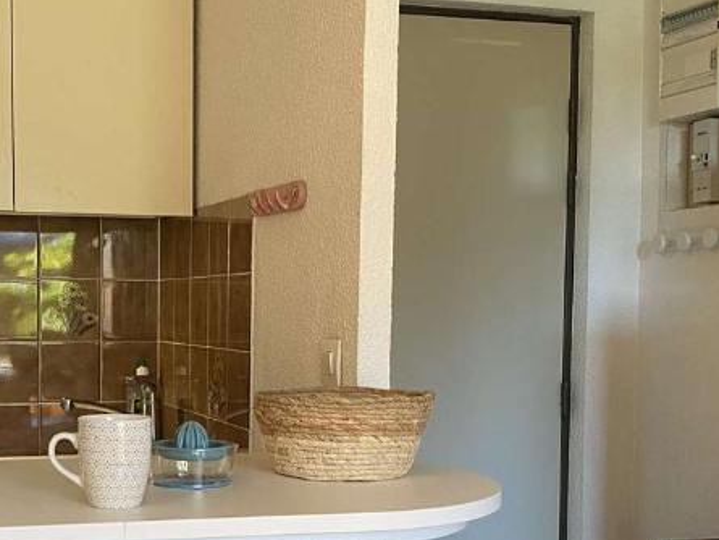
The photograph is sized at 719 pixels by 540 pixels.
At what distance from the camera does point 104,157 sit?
2965mm

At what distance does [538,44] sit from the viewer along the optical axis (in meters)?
3.58

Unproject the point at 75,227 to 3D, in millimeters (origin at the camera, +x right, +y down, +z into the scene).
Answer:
(-784, -121, 3301)

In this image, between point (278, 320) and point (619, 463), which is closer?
point (278, 320)

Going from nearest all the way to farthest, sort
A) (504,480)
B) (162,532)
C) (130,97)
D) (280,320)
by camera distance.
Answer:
(162,532), (280,320), (130,97), (504,480)

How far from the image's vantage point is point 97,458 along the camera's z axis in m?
1.49

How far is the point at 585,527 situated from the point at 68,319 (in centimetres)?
160

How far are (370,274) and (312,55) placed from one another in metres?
0.47

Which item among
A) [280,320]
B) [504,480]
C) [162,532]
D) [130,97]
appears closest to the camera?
[162,532]

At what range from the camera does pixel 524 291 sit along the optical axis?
3552mm

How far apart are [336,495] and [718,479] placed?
1887 millimetres

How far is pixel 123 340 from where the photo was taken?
10.9 feet

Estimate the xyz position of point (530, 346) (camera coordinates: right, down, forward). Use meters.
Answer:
(0.48, 0.22, 3.55)

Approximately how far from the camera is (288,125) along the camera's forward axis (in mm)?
2443

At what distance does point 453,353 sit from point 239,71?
1118mm

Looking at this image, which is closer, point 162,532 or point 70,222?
point 162,532

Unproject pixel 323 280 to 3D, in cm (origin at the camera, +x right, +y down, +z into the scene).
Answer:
(-7, 2, 224)

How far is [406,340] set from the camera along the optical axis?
342cm

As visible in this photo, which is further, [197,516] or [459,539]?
[459,539]

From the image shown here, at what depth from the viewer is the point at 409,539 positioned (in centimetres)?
164

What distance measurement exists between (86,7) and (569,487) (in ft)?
6.24

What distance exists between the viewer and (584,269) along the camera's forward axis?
3583 mm

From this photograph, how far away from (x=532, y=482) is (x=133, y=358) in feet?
3.94
